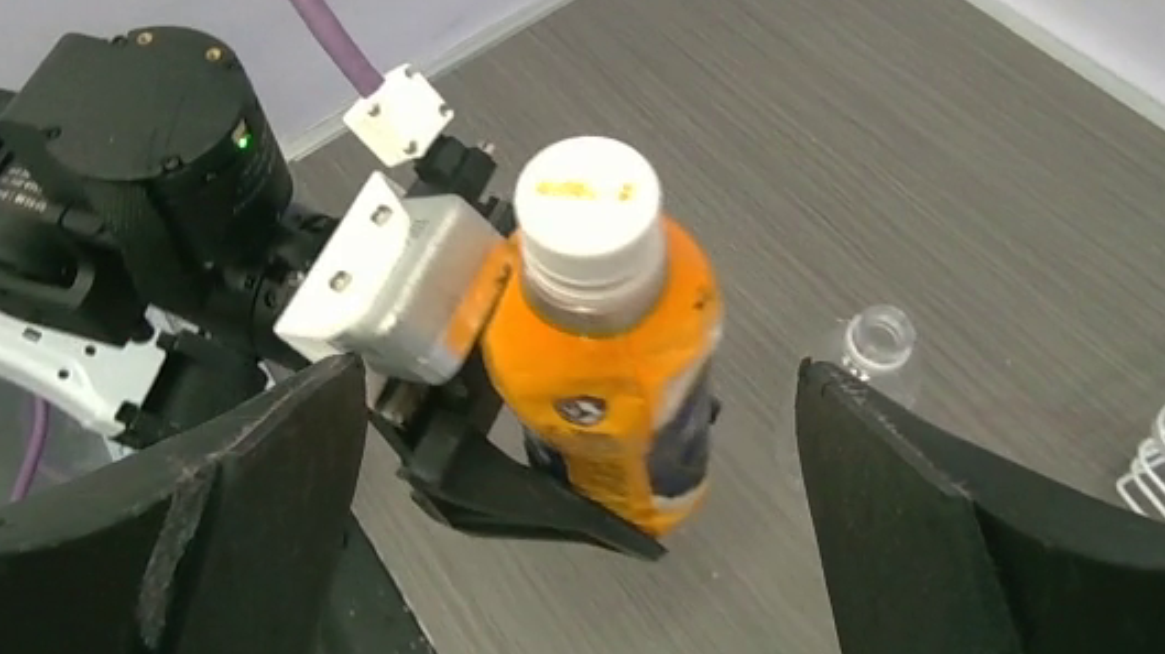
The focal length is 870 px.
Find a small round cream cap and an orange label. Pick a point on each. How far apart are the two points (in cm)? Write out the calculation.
Small round cream cap: pixel (589, 205), depth ≈ 17.0 cm
Orange label: pixel (600, 382), depth ≈ 19.7 cm
Offset across the image ≈ 3.8 cm
Depth offset = 19.7 - 17.0 = 2.7 cm
Straight-line distance = √(offset across the image² + depth offset²) = √(3.8² + 2.7²) = 4.7 cm
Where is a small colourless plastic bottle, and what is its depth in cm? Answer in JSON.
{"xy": [879, 340], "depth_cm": 42.6}
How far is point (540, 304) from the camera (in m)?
0.189
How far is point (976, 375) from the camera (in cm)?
61.5
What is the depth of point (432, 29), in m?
0.864
